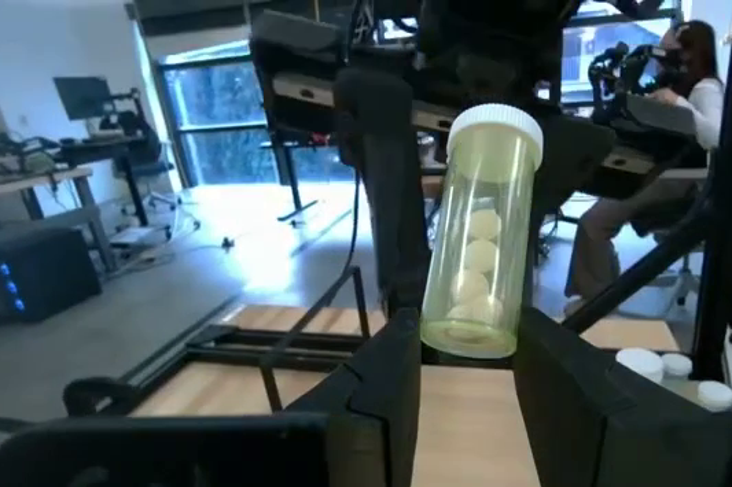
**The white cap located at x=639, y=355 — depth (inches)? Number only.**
15.9

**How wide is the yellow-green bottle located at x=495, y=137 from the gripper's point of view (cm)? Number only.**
2.2

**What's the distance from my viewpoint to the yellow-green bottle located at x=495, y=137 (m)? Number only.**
0.116

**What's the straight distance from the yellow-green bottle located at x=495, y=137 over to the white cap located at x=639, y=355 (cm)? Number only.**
36.2

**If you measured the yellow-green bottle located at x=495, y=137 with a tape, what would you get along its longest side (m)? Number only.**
0.065

